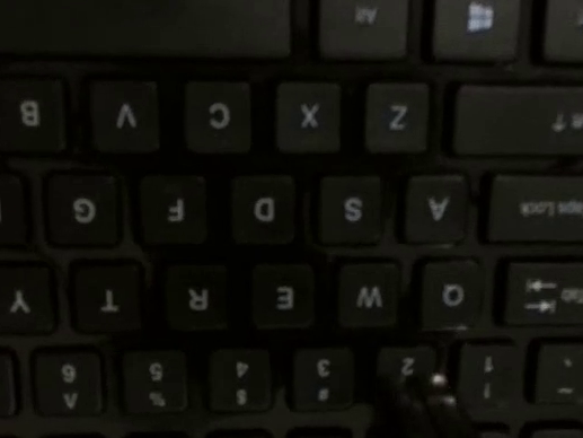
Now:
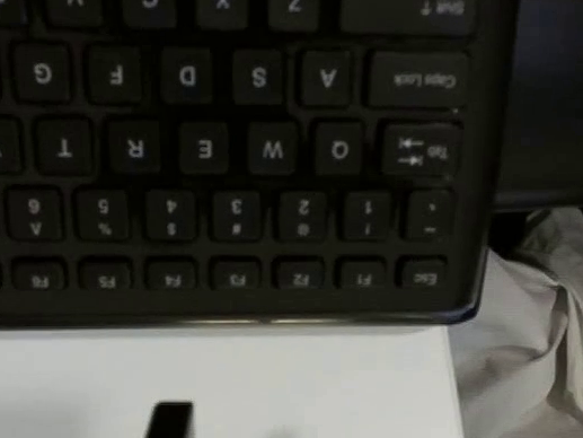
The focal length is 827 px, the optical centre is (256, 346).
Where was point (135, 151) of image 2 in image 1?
[198, 303]
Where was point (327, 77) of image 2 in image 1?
[437, 207]
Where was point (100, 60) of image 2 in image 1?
[156, 193]
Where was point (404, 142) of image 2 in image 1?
[532, 285]
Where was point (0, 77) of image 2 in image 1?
[31, 216]
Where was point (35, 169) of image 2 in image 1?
[71, 328]
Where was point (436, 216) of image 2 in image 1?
[573, 373]
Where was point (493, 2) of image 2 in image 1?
out of view
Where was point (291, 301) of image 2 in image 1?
out of view
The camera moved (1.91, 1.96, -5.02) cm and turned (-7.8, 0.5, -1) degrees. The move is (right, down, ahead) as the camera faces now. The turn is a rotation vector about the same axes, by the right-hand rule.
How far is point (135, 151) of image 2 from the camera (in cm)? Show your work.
In image 1: (198, 303)
Lens distortion: small
With the camera's turn undone = (198, 303) rotated by (7.8, -0.5, 1) degrees = (191, 187)
Disparity in x = 191 − 135 = 56 px
Pixels from centre = 191 − 256 = -65 px
Depth = (focal length × move right − pixels from centre × move ahead) / disparity = (827 × 1.91 − (-65) × (-5.02)) / 56 = (1579.57 − 326.3) / 56 = 1253.27 / 56 = 22.4 cm
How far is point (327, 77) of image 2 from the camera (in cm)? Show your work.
In image 1: (437, 207)
Lens distortion: small
With the camera's turn undone = (437, 207) rotated by (7.8, -0.5, 1) degrees = (439, 91)
Disparity in x = 439 − 327 = 112 px
Pixels from centre = 439 − 256 = 183 px
Depth = (focal length × move right − pixels from centre × move ahead) / disparity = (827 × 1.91 − 183 × (-5.02)) / 112 = (1579.57 − (-918.66)) / 112 = 2498.23 / 112 = 22.3 cm
